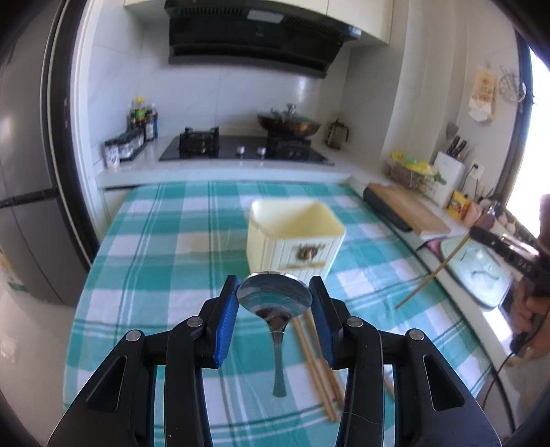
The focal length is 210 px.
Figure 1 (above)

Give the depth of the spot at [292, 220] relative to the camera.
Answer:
About 0.461 m.
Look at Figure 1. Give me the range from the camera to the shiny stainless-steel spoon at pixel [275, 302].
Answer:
About 0.102 m.
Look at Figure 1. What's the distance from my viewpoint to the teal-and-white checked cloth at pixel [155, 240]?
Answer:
About 0.452 m.
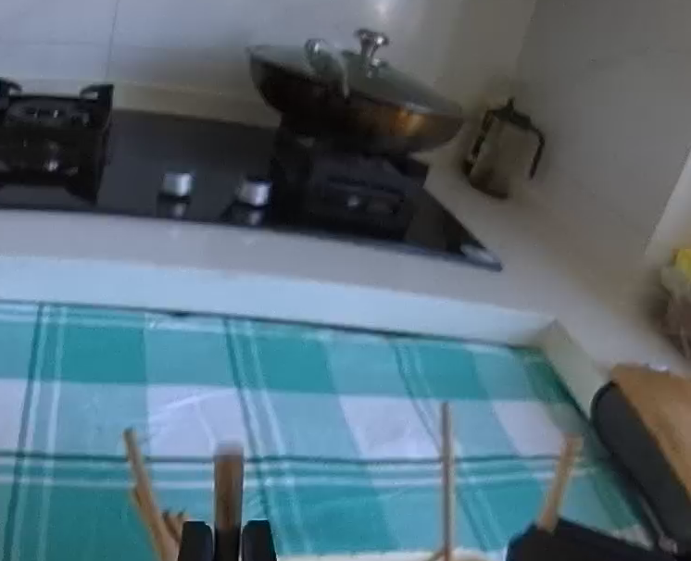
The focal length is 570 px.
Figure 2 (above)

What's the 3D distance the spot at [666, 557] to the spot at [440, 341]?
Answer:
About 0.501 m.
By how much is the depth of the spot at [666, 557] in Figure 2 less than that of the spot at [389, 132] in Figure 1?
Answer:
0.727 m.
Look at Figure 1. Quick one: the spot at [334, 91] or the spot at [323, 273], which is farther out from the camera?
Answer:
The spot at [334, 91].
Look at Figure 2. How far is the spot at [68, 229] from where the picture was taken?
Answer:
About 0.508 m.
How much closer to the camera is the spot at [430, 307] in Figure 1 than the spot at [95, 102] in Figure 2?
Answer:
0.342 m.
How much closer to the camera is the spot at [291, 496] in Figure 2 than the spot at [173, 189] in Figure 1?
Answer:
0.258 m.
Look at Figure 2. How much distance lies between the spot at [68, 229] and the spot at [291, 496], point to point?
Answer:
About 0.333 m.
